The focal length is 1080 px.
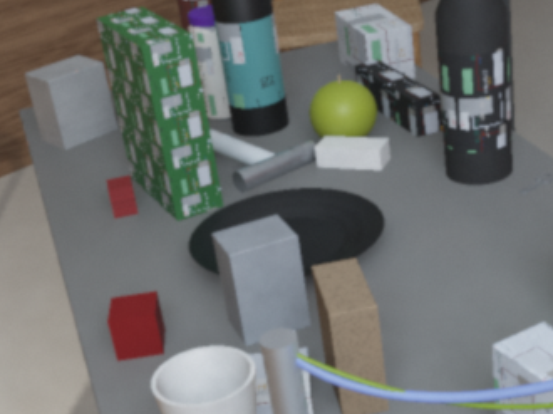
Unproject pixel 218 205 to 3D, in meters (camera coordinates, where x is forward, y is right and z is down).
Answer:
(1.231, -0.065, -0.002)

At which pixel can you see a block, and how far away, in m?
(121,196), 1.236 m

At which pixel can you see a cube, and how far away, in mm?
(136, 326), 956 mm

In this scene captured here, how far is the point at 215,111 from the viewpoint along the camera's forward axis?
4.836 feet

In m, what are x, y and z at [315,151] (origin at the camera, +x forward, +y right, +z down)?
(1.291, 0.047, -0.066)

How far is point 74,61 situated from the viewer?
1.488 meters

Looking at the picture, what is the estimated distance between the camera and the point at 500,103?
115.9 centimetres

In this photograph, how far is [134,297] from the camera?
98.4 cm

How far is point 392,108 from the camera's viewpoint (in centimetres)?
138.6

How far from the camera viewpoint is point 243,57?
4.493ft

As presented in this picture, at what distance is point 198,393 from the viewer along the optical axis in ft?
2.641

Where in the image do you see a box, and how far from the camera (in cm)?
(374, 39), 149.7 cm

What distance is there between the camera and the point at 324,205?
1176 millimetres
